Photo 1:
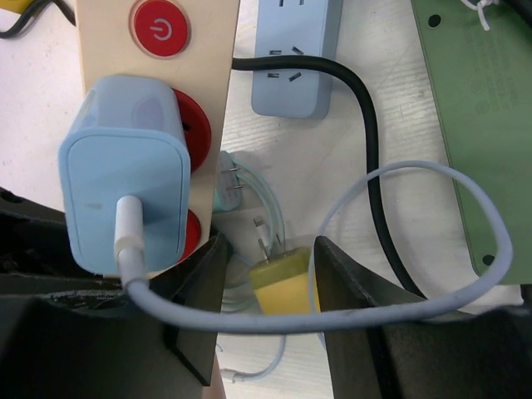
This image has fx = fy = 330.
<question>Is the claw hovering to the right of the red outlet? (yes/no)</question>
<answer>Yes</answer>
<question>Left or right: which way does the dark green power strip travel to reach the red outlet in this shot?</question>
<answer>Left</answer>
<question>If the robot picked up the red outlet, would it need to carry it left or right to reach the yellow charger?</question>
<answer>Right</answer>
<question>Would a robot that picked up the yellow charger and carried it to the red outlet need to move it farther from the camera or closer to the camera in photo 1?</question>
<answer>Closer</answer>
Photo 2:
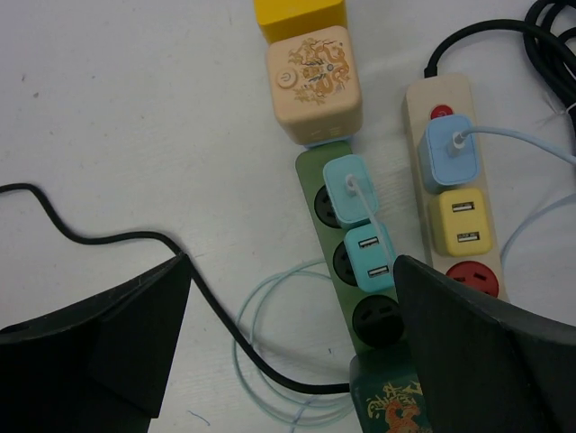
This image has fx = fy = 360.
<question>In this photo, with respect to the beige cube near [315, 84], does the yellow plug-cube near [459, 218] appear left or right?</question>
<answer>Right</answer>
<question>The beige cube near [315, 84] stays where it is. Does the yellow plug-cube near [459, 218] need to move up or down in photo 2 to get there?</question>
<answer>Up</answer>
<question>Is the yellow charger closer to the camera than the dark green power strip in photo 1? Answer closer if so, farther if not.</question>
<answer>Farther</answer>
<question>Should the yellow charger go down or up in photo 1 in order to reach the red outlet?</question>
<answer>Up</answer>
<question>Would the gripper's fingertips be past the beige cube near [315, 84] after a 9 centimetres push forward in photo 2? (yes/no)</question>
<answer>No</answer>
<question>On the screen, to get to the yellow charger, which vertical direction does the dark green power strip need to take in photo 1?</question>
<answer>Down</answer>
